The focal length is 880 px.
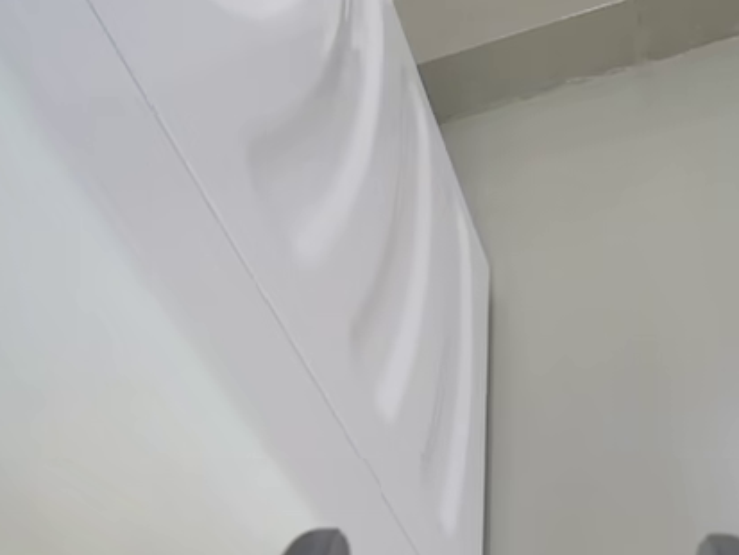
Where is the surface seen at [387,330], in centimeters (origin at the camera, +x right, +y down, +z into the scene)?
(0.9, 2.7, 42.6)

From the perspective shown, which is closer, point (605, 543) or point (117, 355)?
point (117, 355)

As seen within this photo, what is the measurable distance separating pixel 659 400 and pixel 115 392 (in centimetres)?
36.9

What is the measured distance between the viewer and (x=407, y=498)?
0.391 m

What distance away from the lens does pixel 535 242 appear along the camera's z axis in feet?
2.359

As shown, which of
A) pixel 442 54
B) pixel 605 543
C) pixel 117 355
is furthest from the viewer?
pixel 442 54

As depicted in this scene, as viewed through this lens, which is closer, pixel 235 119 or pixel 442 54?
pixel 235 119

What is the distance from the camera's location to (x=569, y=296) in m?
0.650

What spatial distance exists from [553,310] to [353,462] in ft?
1.106

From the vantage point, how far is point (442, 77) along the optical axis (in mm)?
905

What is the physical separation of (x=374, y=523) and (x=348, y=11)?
0.279 m

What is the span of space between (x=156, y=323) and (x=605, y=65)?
72.0 cm

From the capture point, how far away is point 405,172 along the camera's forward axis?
1.711 feet

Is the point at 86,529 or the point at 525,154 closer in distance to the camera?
the point at 86,529

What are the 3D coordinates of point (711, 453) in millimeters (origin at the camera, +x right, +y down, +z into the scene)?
(198, 102, 484)

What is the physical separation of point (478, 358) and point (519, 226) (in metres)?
0.186

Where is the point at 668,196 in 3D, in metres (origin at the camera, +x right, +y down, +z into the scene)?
(0.237, -0.064, 0.694)

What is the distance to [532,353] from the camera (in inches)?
24.41

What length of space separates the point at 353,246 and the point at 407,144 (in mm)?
158

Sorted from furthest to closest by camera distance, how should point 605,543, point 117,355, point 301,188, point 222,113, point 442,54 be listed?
point 442,54
point 605,543
point 301,188
point 222,113
point 117,355

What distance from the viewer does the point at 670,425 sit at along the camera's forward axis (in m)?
0.515

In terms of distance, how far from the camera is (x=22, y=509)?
318 mm

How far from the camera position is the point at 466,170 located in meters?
0.842
